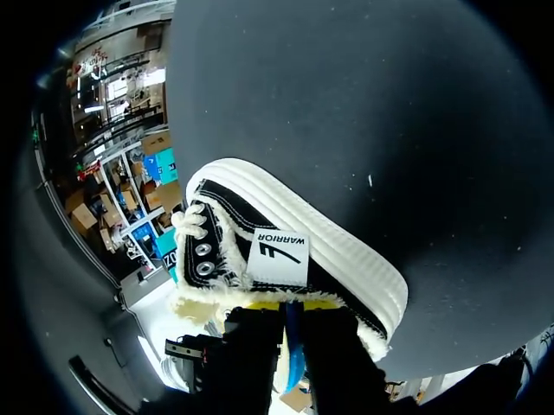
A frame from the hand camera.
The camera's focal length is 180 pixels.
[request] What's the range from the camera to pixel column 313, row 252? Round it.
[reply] 0.11 m.
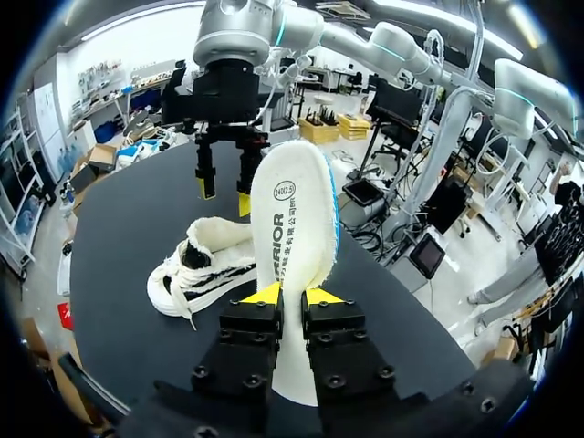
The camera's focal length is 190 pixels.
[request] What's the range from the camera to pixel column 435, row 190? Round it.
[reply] 1.13 m.
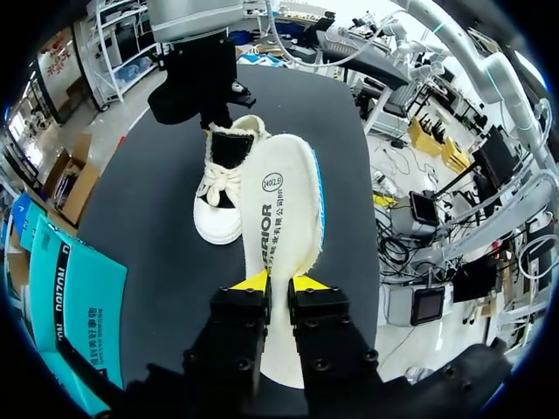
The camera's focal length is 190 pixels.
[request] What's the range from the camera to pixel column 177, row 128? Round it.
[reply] 0.40 m.
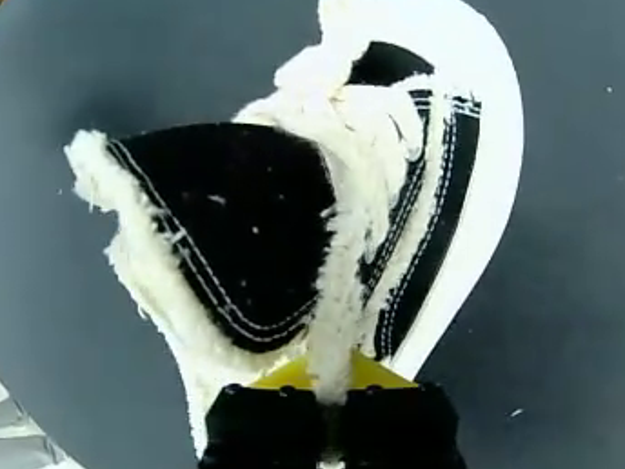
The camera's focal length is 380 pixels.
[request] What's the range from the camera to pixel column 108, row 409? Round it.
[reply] 0.25 m.
